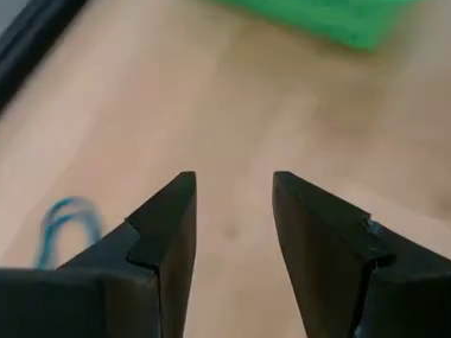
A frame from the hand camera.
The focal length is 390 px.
I need to move sideways to line up with the green basket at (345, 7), and the move is six centimetres right.
To face the green basket head-on, the arm should shift in its camera frame up.
